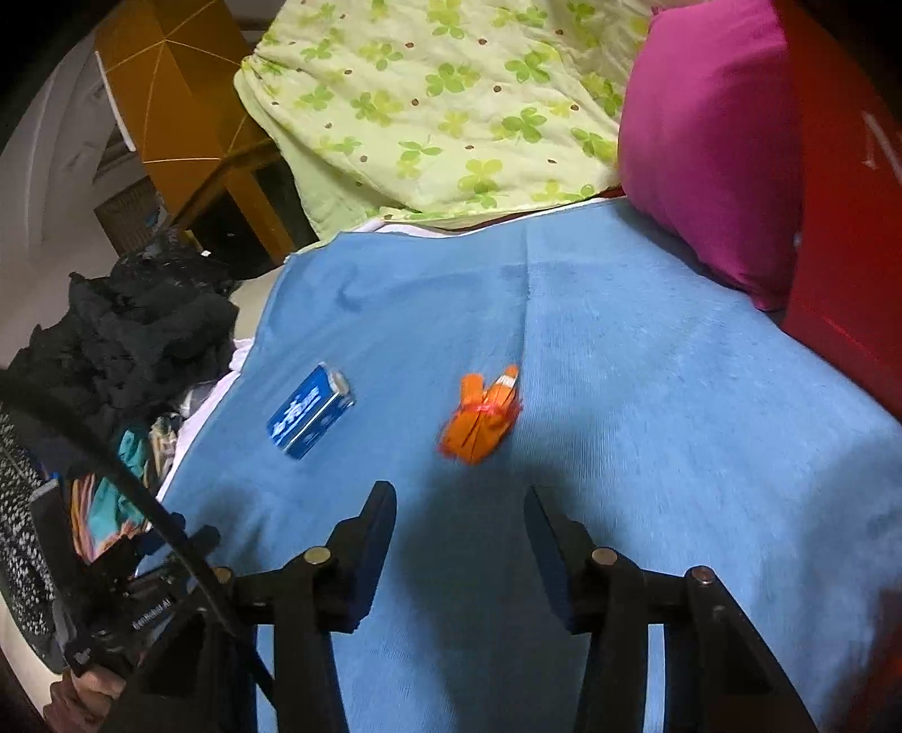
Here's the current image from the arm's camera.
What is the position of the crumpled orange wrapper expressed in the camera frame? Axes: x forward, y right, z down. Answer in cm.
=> (20.2, 1.4, 1.5)
